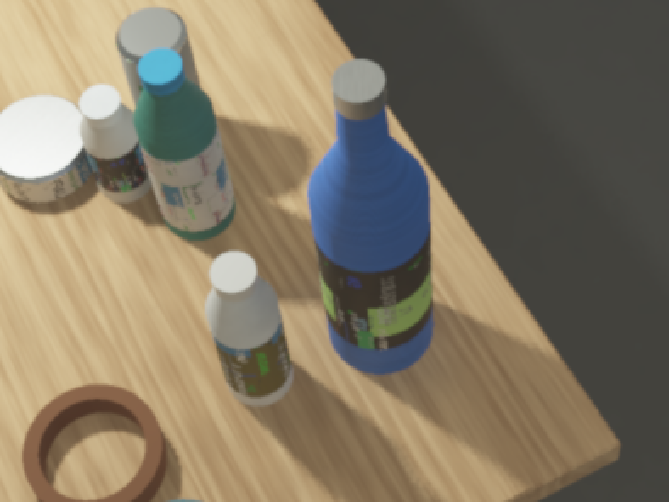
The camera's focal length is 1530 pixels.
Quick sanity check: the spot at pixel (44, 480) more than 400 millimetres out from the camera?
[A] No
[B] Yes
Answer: B
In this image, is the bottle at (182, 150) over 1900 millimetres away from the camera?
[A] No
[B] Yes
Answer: A
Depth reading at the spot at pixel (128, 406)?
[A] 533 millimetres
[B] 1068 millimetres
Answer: B
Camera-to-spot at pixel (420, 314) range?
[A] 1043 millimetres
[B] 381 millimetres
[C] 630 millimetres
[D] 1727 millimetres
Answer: A
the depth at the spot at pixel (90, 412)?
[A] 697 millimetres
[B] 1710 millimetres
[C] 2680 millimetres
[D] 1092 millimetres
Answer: D
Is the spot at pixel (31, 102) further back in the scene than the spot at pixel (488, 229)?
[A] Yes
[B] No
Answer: B
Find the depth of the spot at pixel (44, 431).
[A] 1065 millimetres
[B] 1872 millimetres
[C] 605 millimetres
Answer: A
